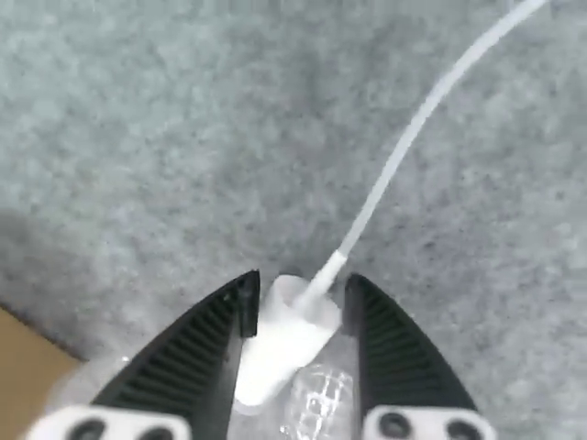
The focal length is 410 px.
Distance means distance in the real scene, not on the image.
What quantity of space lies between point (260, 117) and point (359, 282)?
5.8 cm

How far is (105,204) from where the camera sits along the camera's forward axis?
13.2 centimetres

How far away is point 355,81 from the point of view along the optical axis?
0.383 feet

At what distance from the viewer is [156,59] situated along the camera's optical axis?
0.393 ft

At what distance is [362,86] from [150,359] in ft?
0.29

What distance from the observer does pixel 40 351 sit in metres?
0.14

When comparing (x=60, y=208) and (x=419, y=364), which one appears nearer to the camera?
(x=419, y=364)

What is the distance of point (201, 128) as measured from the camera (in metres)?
0.12

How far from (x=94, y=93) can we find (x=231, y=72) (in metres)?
0.04

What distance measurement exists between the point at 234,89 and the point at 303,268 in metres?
0.06

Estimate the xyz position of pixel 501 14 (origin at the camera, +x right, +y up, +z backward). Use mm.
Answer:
(53, 55, -110)

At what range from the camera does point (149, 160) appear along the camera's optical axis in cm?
12.7

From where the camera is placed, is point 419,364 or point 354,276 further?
point 354,276

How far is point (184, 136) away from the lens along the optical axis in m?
0.12

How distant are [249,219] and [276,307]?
0.03m

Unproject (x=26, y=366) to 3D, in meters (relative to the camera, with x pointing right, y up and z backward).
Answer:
(-0.090, -0.047, -0.134)

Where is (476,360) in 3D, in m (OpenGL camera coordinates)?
(0.057, -0.046, -0.135)

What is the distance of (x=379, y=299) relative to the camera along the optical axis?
0.12m

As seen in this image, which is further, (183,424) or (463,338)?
(463,338)

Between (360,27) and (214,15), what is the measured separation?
0.04 m

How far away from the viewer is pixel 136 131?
12.5 centimetres
